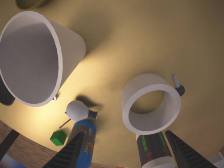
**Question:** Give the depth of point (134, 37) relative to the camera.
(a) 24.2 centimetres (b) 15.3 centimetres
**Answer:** (b) 15.3 centimetres

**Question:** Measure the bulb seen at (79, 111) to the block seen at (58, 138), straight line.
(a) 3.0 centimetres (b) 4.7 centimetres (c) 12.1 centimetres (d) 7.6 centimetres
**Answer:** (c) 12.1 centimetres

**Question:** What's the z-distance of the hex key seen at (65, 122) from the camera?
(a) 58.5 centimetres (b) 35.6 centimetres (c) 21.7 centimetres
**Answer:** (c) 21.7 centimetres

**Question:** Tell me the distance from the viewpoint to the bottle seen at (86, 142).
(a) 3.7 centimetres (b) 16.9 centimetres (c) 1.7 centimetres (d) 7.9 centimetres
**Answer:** (b) 16.9 centimetres

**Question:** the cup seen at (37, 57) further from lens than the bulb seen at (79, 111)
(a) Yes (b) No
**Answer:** (b) No

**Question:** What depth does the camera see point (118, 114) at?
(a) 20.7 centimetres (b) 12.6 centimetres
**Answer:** (a) 20.7 centimetres

